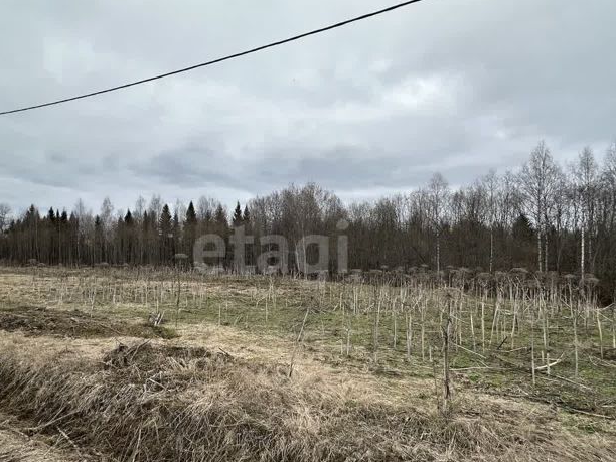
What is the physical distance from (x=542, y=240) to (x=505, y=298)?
50.3ft

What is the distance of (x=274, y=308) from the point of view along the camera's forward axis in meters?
12.2

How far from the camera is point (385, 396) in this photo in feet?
14.2

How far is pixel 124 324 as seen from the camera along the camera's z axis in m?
7.61

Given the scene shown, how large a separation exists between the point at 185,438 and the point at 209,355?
1798mm

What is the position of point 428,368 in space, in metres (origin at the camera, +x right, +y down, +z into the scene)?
(1.67, 1.97, 5.93)

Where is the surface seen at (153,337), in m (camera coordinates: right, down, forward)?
(-2.62, 1.82, 6.72)

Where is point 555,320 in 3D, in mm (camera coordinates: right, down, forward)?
(6320, 2372, 11253)

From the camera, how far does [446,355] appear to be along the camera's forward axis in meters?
3.76

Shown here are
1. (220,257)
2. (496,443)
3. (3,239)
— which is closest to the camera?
(496,443)

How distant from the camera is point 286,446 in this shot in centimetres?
304

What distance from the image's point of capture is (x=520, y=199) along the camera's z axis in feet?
98.5

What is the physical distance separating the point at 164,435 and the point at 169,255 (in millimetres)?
43788

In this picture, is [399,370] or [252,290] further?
[252,290]

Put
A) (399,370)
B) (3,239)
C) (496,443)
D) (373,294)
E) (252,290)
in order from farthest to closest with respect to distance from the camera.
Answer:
(3,239) → (252,290) → (373,294) → (399,370) → (496,443)

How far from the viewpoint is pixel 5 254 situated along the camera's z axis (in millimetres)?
48979

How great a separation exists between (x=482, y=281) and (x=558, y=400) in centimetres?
726

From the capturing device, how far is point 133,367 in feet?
13.9

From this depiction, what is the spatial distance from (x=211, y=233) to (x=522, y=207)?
29.6 m

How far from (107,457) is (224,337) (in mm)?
4165

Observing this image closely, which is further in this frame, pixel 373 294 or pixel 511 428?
pixel 373 294

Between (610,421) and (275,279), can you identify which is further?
(275,279)

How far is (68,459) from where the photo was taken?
291cm
